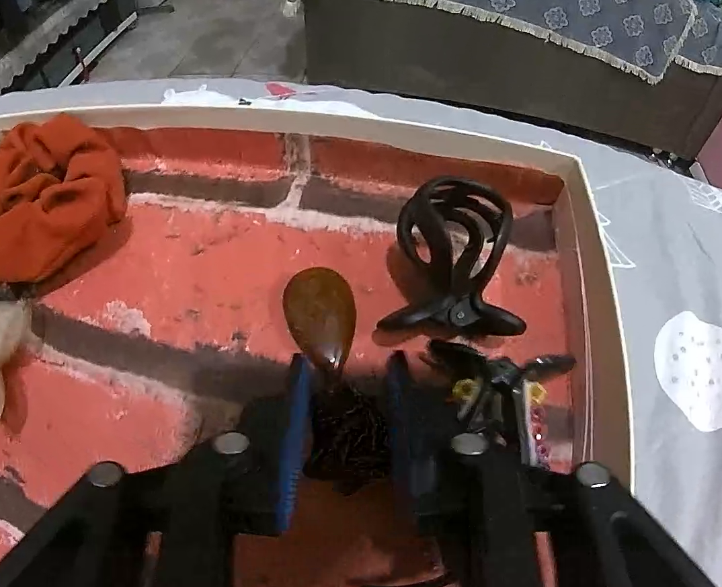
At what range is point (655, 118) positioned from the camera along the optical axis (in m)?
1.19

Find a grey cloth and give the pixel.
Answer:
(714, 307)

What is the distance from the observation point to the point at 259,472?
71mm

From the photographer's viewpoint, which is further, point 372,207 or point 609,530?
point 372,207

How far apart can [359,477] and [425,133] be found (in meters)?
0.13

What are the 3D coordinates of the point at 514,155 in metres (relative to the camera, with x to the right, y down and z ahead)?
(0.065, -0.056, 0.159)

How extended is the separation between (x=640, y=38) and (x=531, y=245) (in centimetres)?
137.5

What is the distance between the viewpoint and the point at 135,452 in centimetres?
11.9

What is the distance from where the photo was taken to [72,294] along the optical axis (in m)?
0.15

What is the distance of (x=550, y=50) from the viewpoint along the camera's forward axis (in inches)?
41.83

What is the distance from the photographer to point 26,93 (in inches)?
8.81

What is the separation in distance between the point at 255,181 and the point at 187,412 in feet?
0.35

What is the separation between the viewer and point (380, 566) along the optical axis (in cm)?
10.7

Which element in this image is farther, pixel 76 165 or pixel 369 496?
pixel 76 165

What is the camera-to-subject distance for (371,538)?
0.366 feet

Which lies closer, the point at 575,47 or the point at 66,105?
the point at 66,105

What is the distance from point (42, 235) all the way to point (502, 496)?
173 mm

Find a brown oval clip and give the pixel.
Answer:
(321, 317)

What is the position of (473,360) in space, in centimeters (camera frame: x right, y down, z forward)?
(3.4, 2.0, 12.1)
